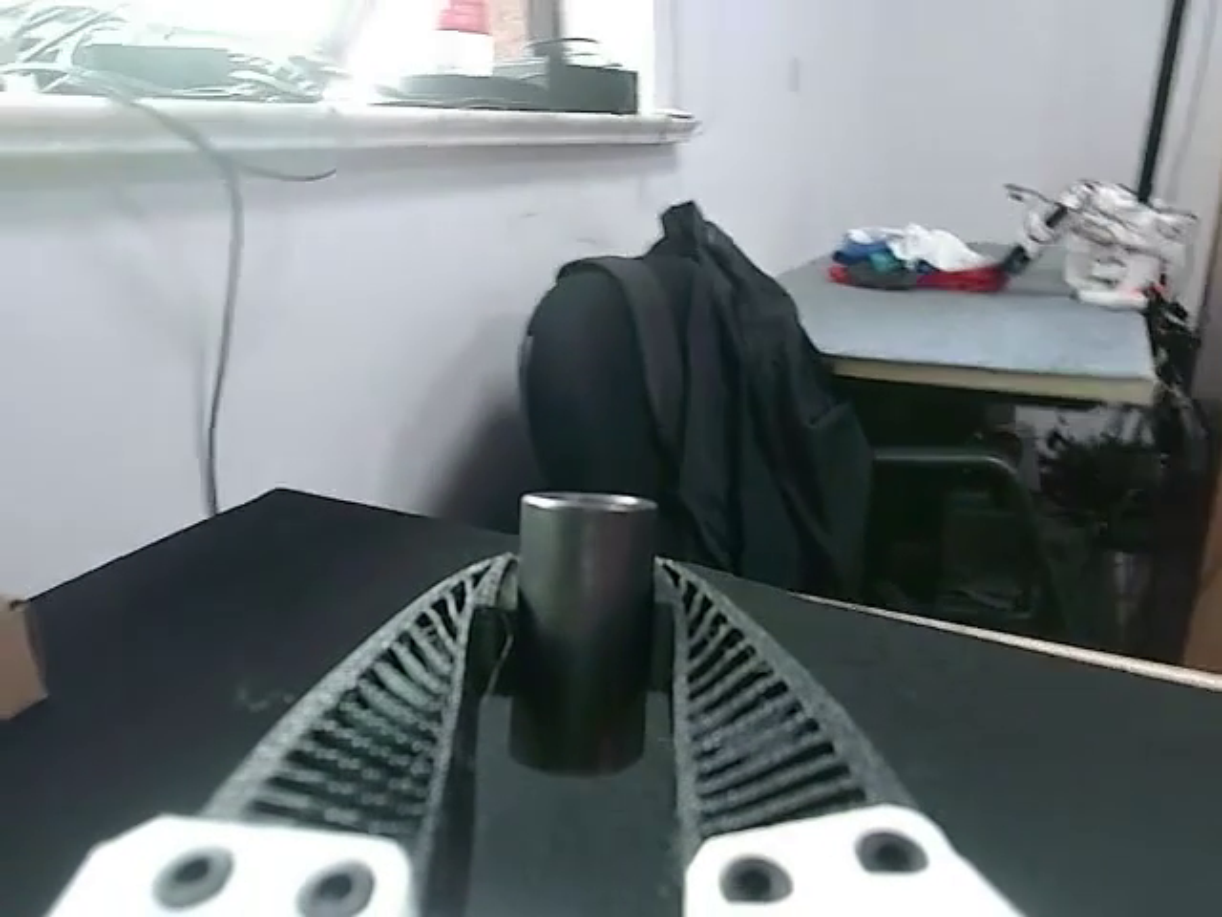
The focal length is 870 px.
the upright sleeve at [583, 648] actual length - 39 mm
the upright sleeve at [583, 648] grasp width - 19 mm
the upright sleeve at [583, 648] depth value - 123 mm
